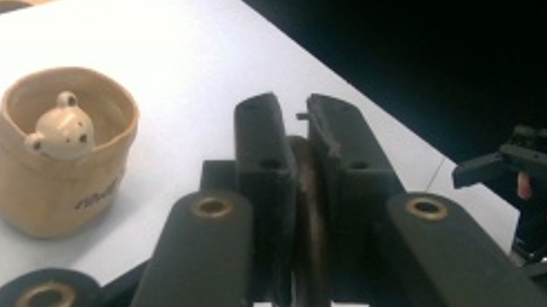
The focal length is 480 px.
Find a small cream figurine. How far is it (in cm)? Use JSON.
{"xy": [61, 136], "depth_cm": 23.7}
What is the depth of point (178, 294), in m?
0.063
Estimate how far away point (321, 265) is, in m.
0.089
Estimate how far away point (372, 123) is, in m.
0.549
